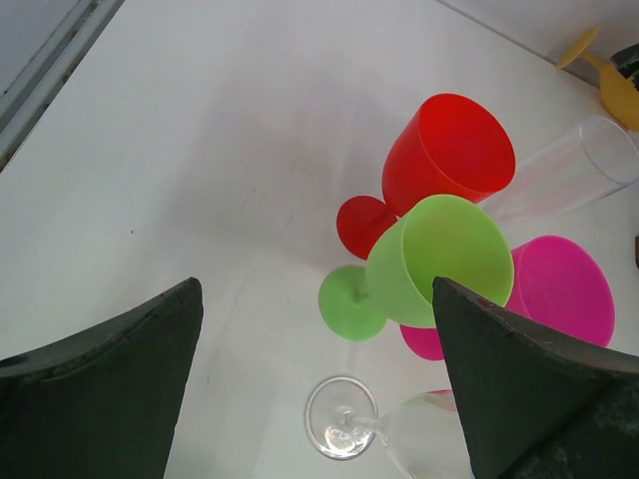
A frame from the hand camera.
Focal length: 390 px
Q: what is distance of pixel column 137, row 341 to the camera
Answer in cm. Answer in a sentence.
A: Relative to the camera, pixel column 137, row 341 sits at a depth of 9.6 cm.
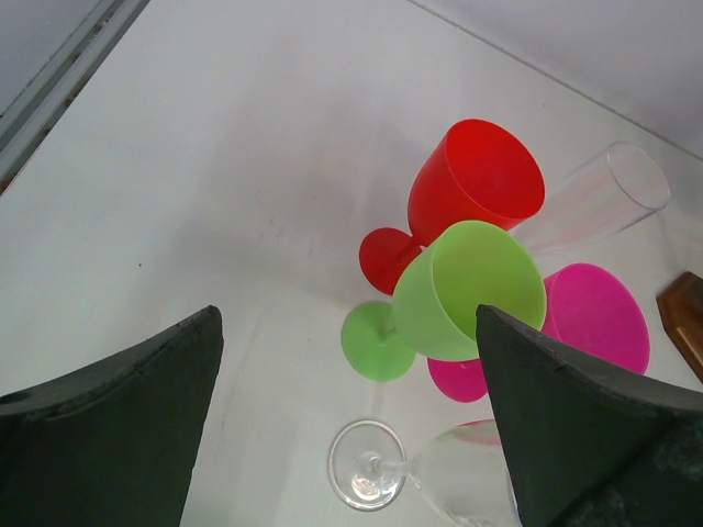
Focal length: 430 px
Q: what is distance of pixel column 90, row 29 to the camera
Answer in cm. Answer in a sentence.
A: Relative to the camera, pixel column 90, row 29 sits at a depth of 44.0 cm.
